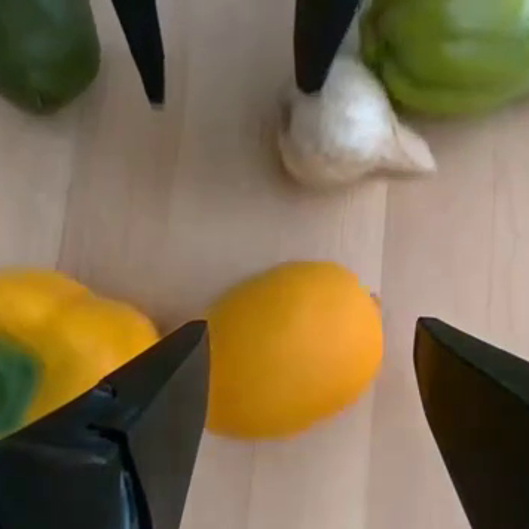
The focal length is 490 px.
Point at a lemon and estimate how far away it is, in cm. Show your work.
Location: (293, 345)
Endpoints: (294, 262), (294, 434)
Span in the image = 434 - 262 = 172 px
Physical span: about 5.8 cm
Distance = focal length * physical span / span in the image = 490 * 5.8 / 172 = 16.5 cm
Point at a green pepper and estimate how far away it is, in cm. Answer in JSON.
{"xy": [486, 46], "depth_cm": 16.9}
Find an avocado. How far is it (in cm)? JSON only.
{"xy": [27, 52], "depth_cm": 18.1}
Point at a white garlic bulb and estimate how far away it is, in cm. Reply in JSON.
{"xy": [345, 125], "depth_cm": 17.5}
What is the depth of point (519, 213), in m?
0.213
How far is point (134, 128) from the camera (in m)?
0.220
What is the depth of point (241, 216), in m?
0.214
